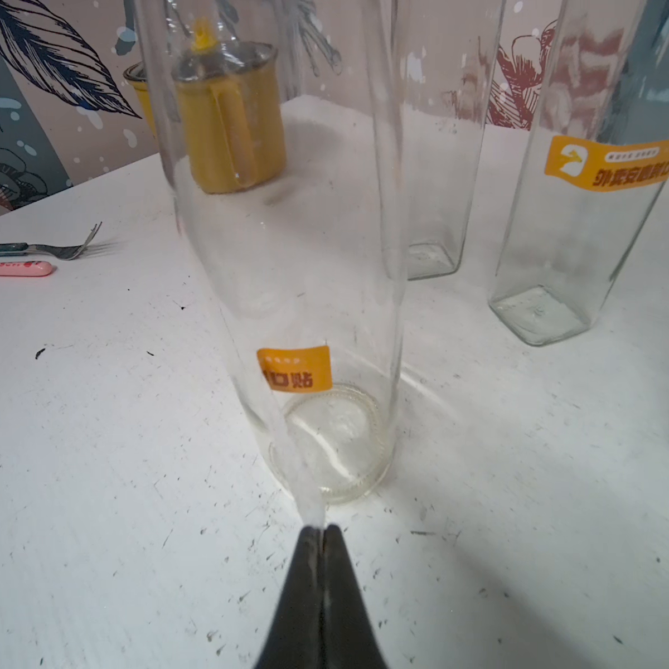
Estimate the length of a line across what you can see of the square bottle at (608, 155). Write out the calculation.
Real span ≈ 7.0 cm
Edge pixels: (533, 118), (665, 183)
Span in the image = √((665 − 533)² + (183 − 118)²) = 147 px
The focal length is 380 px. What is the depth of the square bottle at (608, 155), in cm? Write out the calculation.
Depth = focal length × real span / span in the image = 380 × 7.0 / 147 = 18.1 cm
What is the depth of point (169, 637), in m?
0.17
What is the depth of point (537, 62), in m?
0.49
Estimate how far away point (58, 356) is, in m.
0.29
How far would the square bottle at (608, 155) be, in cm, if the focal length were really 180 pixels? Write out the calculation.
Depth = focal length × real span / span in the image = 180 × 7.0 / 147 = 8.6 cm
